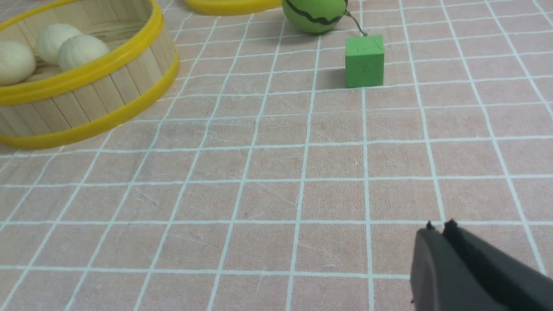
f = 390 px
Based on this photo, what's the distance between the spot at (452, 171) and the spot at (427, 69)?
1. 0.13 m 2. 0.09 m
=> 1. 0.13 m
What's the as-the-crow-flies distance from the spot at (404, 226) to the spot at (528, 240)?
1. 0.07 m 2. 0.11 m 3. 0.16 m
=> 1. 0.07 m
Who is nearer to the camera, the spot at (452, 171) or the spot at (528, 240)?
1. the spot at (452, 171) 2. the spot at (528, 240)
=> 2. the spot at (528, 240)
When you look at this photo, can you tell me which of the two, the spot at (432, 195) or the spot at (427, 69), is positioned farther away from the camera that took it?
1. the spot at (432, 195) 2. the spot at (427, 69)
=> 2. the spot at (427, 69)
